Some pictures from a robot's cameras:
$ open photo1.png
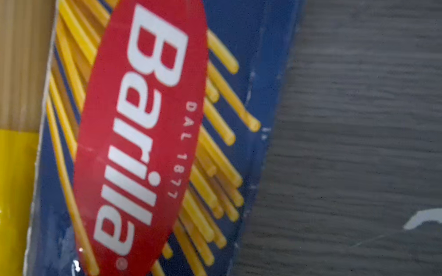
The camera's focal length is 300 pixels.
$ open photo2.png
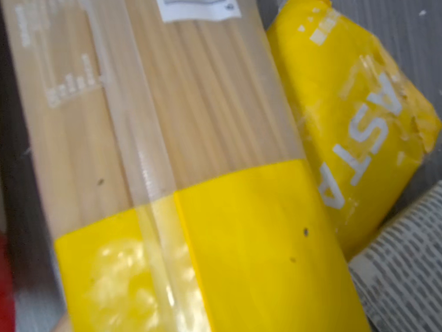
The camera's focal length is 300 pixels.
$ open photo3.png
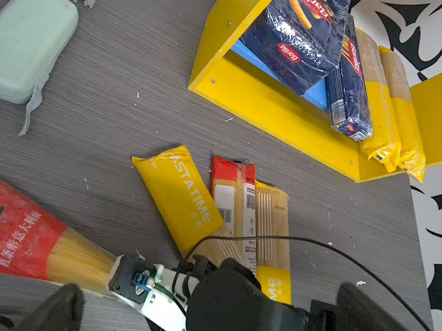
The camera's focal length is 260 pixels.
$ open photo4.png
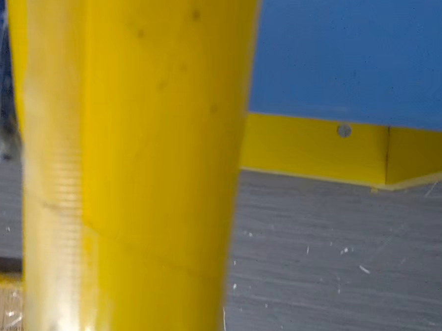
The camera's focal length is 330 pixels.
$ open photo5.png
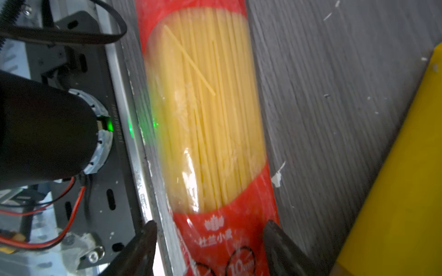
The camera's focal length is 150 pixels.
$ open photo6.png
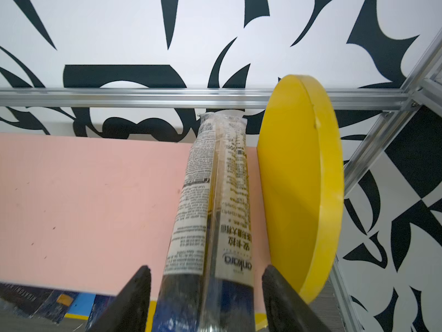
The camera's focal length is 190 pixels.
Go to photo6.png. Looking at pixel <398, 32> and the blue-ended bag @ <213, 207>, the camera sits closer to the blue-ended bag @ <213, 207>.
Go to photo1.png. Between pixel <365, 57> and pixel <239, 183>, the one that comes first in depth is pixel <239, 183>.
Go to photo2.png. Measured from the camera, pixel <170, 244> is 3 inches away.
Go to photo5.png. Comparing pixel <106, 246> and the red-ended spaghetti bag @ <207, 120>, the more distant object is pixel <106, 246>.
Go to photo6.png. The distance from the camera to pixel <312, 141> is 5 inches.
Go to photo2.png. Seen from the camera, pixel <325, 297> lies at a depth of 3 inches.
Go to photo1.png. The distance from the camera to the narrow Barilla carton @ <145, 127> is 3 inches.
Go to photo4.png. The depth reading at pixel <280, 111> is 6 inches.
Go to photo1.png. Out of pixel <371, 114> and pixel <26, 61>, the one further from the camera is pixel <371, 114>.
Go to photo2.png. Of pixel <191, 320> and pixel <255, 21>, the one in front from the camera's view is pixel <191, 320>.
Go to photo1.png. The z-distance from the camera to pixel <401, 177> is 5 inches.
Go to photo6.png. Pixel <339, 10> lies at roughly 13 inches from the camera.
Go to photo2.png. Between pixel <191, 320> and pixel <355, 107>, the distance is 4 inches.
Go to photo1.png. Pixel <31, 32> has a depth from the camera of 4 inches.
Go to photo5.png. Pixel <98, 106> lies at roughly 5 inches from the camera.
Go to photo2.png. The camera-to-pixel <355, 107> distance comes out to 4 inches.
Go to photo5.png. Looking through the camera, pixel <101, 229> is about 5 inches away.
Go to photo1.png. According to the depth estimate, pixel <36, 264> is 3 inches from the camera.
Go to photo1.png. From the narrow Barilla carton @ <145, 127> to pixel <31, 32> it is 2 inches.
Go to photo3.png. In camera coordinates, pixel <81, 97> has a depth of 15 inches.
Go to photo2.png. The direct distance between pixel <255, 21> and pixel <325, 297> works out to 3 inches.
